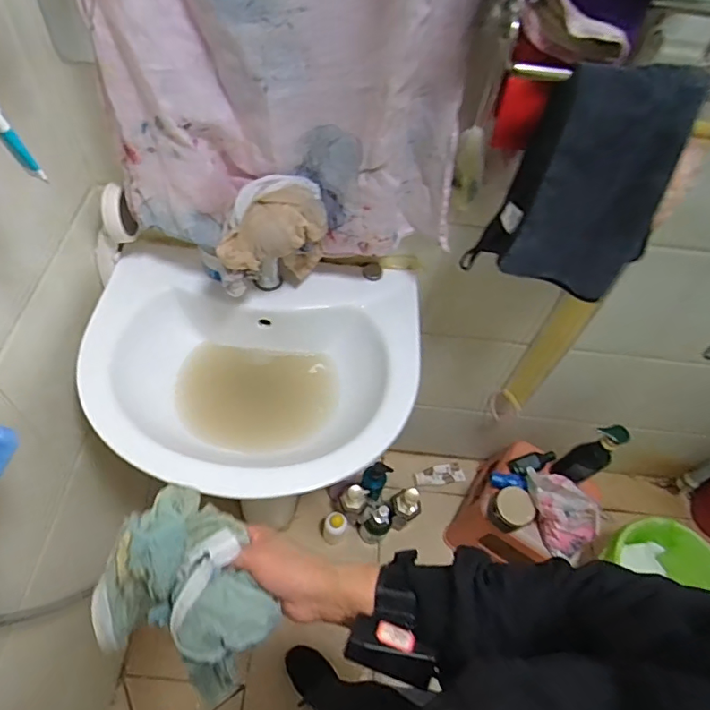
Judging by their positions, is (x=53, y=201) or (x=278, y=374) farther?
(x=278, y=374)

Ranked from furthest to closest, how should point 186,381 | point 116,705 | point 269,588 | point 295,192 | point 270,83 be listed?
point 116,705
point 186,381
point 295,192
point 270,83
point 269,588

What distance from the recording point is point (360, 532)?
1.452m

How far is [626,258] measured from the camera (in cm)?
70.6

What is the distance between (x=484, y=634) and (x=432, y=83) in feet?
2.041

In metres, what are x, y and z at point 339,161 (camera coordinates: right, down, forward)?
(-0.023, -0.282, 0.755)

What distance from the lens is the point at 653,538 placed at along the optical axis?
119.5 cm

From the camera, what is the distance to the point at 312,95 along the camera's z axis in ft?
2.213

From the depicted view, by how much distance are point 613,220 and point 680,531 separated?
2.732 ft

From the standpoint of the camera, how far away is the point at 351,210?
2.533 feet

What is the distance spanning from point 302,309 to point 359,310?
0.349 feet

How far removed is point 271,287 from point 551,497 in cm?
74.2

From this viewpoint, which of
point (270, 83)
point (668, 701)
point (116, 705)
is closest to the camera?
point (668, 701)

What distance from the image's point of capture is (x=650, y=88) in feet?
1.833

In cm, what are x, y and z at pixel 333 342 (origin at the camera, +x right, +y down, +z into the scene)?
(-3.9, -2.3, 92.1)

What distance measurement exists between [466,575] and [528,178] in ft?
1.543

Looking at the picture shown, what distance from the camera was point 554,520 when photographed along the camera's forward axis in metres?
1.145

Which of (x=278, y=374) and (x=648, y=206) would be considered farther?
(x=278, y=374)

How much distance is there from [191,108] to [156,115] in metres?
0.045

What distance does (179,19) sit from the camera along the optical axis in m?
0.608

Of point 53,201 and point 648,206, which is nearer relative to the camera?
point 648,206

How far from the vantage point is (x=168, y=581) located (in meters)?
0.445

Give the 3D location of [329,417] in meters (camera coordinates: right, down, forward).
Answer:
(-0.043, 0.106, 0.878)
